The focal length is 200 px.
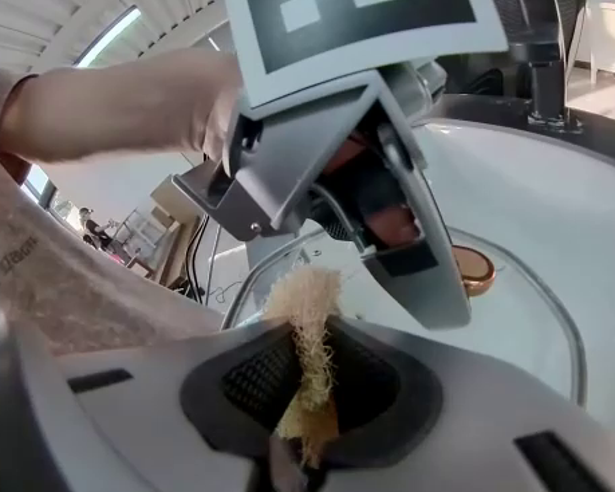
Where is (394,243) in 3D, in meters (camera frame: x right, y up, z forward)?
(0.042, 0.001, 0.093)

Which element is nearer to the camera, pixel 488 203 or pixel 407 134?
pixel 407 134

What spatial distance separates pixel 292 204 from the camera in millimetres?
72

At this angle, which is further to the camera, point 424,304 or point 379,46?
point 424,304

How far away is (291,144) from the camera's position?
60 mm

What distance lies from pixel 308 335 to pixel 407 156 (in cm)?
7.3

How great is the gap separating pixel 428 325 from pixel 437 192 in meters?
0.280

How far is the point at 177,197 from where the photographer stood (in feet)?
11.047

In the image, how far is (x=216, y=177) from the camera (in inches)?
4.79

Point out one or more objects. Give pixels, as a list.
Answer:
- tan loofah scrubber (306,315)

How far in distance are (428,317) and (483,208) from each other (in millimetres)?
268

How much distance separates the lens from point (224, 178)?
12.2cm

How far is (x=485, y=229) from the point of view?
24.9 cm

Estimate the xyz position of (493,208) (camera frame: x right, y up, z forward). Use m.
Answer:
(0.281, 0.048, 0.232)

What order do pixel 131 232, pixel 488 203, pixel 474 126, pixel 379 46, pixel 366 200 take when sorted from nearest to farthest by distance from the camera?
pixel 379 46
pixel 366 200
pixel 474 126
pixel 488 203
pixel 131 232

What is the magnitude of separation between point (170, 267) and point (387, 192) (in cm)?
335.8

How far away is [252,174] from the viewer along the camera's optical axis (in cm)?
7.5

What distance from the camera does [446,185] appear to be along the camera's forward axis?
0.936 feet
